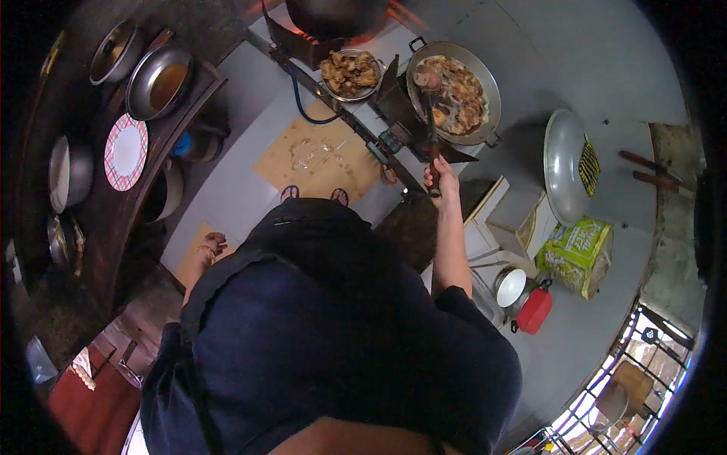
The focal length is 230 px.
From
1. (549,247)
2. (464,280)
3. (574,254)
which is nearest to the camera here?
(464,280)

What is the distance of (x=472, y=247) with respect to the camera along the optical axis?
0.79 meters

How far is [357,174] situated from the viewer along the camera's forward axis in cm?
131.1

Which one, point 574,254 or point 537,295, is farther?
point 537,295

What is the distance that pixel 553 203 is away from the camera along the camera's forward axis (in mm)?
591

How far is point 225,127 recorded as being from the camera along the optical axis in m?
1.07

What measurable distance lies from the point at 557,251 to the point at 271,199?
144.0 centimetres

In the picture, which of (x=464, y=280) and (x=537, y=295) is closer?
(x=464, y=280)

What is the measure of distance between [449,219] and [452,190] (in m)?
0.06

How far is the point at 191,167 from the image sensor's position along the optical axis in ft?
3.32

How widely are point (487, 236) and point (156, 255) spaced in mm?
2001

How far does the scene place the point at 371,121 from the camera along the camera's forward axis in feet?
3.34

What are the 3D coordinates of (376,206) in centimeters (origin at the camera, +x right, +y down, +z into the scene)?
(10.6, -12.5, 135.7)

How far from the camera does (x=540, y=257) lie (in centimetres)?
77.8

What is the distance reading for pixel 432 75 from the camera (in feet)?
2.28

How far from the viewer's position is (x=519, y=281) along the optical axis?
0.78m

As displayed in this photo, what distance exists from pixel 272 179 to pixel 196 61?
85.7cm

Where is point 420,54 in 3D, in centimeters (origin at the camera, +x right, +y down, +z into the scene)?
(23.6, -66.0, 68.4)

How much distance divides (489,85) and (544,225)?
0.62 m

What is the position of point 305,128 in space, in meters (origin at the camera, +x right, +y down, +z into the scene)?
(-0.297, -0.552, 1.196)

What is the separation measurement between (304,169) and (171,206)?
33.33 inches

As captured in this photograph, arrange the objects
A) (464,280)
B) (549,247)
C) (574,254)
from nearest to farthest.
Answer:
1. (464,280)
2. (574,254)
3. (549,247)

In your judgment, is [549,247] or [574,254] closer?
[574,254]
